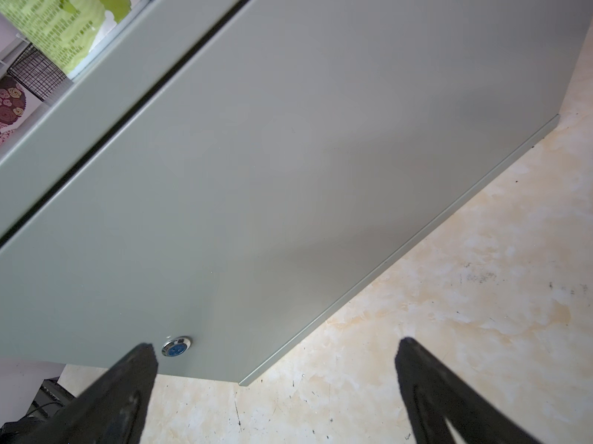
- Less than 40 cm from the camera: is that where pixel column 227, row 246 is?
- Yes.
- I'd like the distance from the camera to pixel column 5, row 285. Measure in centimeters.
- About 12.8 cm.
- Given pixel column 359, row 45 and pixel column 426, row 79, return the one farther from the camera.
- Pixel column 426, row 79.
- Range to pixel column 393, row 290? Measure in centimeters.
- About 34.1 cm.
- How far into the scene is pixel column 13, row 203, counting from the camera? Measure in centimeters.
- About 10.7 cm.
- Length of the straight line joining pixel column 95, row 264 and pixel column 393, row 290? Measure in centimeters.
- About 32.3 cm.
